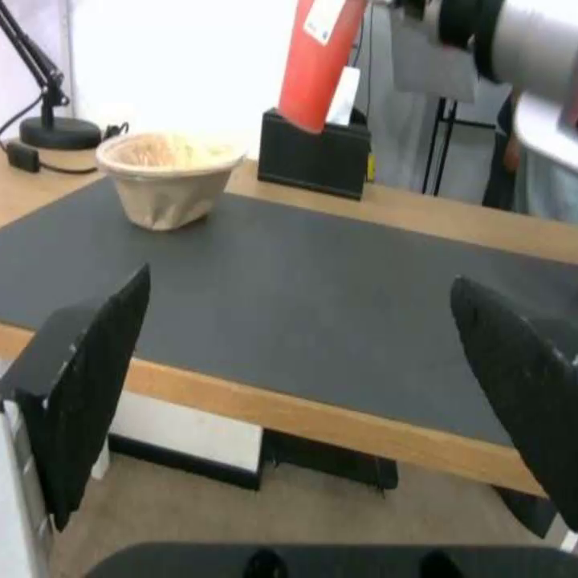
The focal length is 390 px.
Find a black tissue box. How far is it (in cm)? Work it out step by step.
Pixel: (315, 155)
Endpoints: (261, 145), (368, 163)
Span in pixels = √((368 − 261)² + (163 − 145)²) = 109 px
Actual span ≈ 19.5 cm
Depth = focal length × actual span ÷ span in pixels = 390 × 19.5 ÷ 109 = 69.8 cm
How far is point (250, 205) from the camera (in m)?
0.606
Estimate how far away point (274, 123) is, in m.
0.705
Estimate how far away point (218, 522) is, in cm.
115.8
